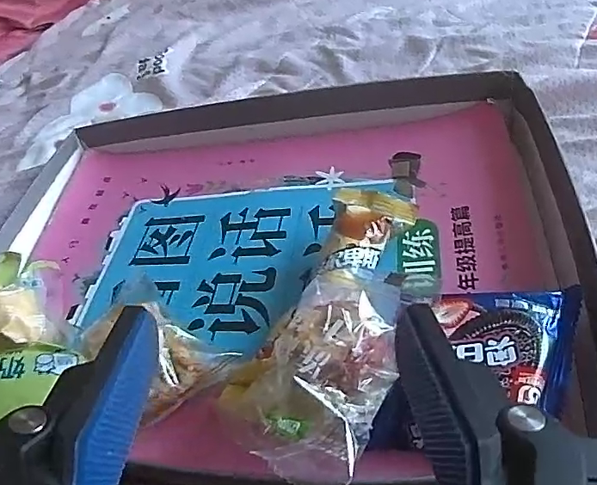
Q1. What's the 3D distance the spot at (224, 136) to the spot at (214, 82) in centimeters? Just the number.
A1. 11.7

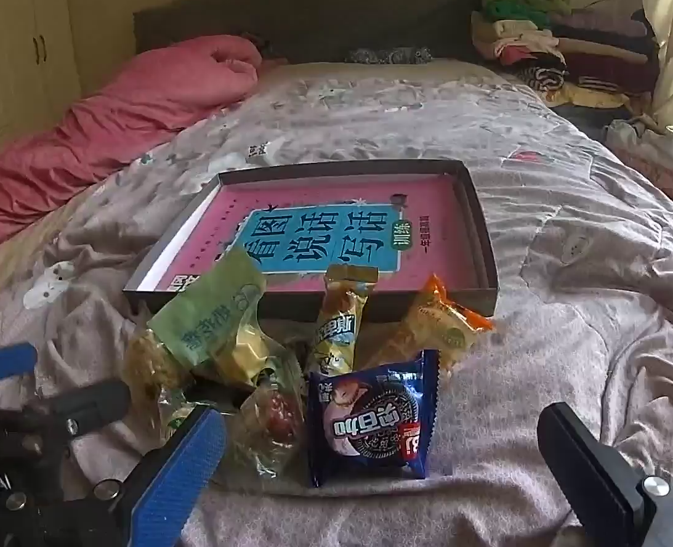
Q2. What's the 3D distance the spot at (471, 196) to the spot at (286, 117) in centimeters? Just the number.
A2. 52.3

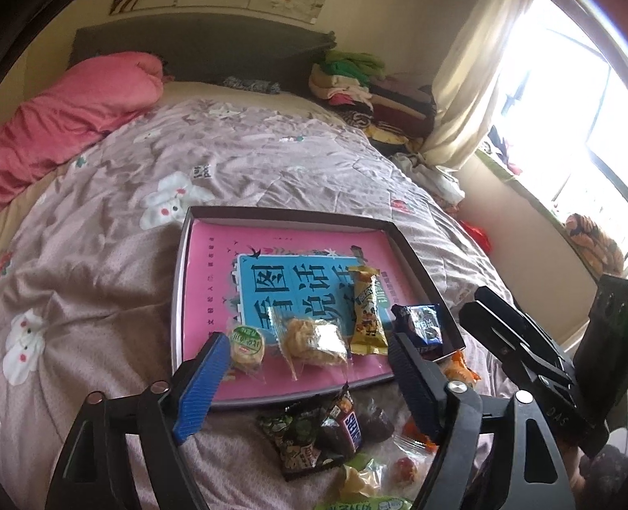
Q3. What's the 3D distance the spot at (381, 252) to the spot at (239, 214) in centimeters? Just the number.
A3. 20.8

